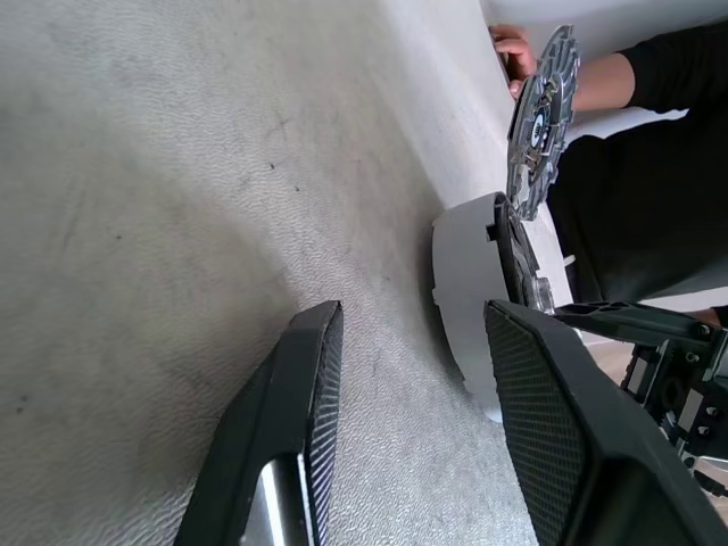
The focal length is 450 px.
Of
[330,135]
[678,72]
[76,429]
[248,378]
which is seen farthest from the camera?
[678,72]

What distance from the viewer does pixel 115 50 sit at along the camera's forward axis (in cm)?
8.0

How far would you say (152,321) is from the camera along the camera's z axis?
0.07 meters

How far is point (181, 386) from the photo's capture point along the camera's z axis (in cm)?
7.4

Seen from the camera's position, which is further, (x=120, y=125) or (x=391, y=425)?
(x=391, y=425)

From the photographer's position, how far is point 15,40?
6.6 cm

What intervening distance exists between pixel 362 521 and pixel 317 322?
0.158 feet

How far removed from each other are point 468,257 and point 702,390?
0.14m

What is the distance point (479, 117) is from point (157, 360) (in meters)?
0.38

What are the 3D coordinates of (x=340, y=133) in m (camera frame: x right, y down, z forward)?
(-0.008, -0.046, 0.146)

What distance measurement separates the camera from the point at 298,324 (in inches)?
3.80

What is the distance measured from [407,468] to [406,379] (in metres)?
0.03

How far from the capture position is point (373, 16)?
0.673 feet

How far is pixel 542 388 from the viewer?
0.237 ft

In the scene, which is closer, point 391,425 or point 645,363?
point 391,425

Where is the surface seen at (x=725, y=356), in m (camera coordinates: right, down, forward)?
(0.161, 0.037, 0.197)

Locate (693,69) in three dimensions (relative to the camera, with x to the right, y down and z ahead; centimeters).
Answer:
(53.5, -33.3, 71.6)

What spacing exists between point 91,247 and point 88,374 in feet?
0.06

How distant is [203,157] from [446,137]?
0.638 ft

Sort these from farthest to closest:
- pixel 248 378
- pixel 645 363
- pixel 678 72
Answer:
pixel 678 72 → pixel 645 363 → pixel 248 378

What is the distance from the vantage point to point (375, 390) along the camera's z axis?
12.2cm

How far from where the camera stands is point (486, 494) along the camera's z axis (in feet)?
0.54

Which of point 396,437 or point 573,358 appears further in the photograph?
point 396,437
